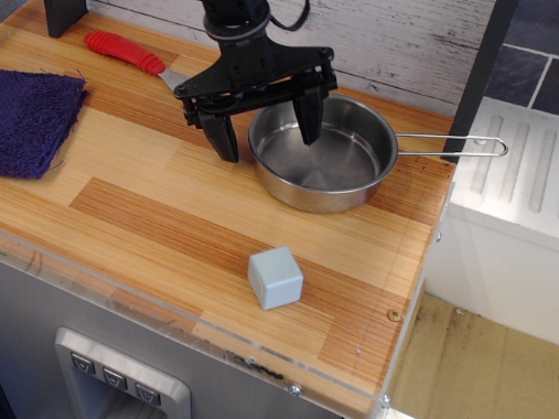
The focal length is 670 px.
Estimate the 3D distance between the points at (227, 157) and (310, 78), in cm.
7.9
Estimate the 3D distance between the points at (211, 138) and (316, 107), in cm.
7.2
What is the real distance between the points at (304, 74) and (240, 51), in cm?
5.2
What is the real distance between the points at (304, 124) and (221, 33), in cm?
9.5
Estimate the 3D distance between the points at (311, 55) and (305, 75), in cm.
1.3
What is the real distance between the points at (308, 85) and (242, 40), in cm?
6.6
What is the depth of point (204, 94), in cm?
42.4
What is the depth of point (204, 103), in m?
0.43
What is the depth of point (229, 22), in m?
0.38
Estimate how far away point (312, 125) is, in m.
0.45
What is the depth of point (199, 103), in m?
0.43
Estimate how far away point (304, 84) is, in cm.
42.6
